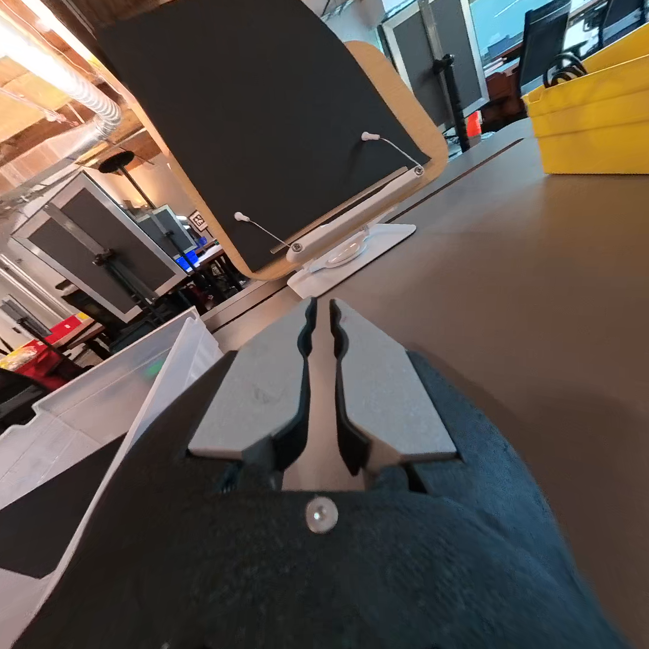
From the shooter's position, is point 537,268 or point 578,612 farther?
point 537,268

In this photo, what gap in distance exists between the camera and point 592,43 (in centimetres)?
244.8

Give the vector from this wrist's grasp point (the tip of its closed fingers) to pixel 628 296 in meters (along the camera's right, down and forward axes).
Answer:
(0.201, -0.003, 0.028)

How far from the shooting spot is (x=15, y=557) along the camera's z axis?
0.685ft

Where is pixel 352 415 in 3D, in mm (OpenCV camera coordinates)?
(7, 24, 73)

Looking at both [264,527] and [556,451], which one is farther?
[556,451]

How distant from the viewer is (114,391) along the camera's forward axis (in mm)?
319

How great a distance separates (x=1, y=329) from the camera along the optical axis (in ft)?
16.371

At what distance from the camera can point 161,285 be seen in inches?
29.99

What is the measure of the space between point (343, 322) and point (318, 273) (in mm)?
400

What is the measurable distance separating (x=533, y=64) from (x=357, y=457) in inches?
121.32

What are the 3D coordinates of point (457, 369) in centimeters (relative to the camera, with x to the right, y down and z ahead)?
(9.8, 3.3, 20.1)

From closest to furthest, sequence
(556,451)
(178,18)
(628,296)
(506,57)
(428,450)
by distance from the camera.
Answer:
1. (428,450)
2. (556,451)
3. (628,296)
4. (178,18)
5. (506,57)

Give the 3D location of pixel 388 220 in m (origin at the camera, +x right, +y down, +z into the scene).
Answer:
(0.133, -0.215, 0.562)

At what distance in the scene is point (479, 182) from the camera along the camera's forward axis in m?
0.480

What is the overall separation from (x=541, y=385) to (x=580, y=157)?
0.322 metres

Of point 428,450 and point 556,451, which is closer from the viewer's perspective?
point 428,450

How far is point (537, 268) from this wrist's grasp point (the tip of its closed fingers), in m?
0.214

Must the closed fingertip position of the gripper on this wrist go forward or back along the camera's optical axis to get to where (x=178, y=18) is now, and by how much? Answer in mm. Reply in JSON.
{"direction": "forward", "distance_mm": 259}

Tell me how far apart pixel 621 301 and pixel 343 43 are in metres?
0.474

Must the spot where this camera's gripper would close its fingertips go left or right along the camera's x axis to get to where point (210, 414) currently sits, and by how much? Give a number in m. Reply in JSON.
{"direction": "left", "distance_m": 0.030}

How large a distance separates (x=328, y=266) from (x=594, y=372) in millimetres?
388

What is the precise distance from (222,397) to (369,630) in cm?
5.8

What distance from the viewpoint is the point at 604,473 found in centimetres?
12.1

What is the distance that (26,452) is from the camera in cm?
27.3

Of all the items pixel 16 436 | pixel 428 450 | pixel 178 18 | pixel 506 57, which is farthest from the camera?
pixel 506 57

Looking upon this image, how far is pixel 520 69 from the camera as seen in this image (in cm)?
193.3
